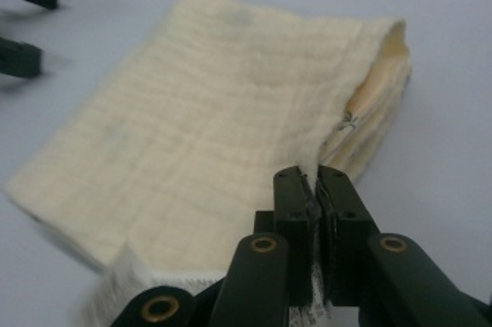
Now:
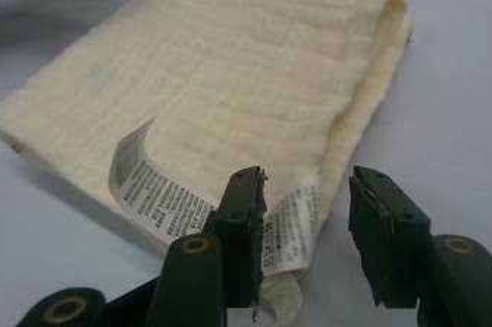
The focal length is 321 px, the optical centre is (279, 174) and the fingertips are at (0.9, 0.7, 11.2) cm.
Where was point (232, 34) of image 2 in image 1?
[236, 82]
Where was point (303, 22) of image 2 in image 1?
[301, 57]
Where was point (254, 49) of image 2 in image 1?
[257, 95]
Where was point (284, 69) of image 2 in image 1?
[285, 110]
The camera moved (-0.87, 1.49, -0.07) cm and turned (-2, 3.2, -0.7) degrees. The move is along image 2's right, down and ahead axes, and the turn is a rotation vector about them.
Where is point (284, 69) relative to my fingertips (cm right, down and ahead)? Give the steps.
In image 1: (285, 110)
Lens distortion: small
Without the rotation = (285, 110) rotated by (2, -3.2, 0.7) degrees = (268, 98)
Parallax in y = 98 - 69 = 29 px
Pixels from centre = 98 - 174 = -76 px
Depth = (focal length × move down - pixels from centre × move ahead) / parallax = (321 × 1.49 - (-76) × (-0.07)) / 29 = (478.29 - 5.32) / 29 = 472.97 / 29 = 16.3 cm
Right of the camera = (x - centre x) × depth / focal length = (284 - 279) × 16.3 / 321 = 0.3 cm
Down from the camera = (y - centre y) × depth / focal length = (69 - 174) × 16.3 / 321 = -5.3 cm
From the fingertips = (right, down, depth) - fingertips = (0.3, -5.3, 16.3) - (0.9, 0.7, 11.2) = (-0.6, -6.0, 5.1) cm
Would closing now pinch that exact spot? no
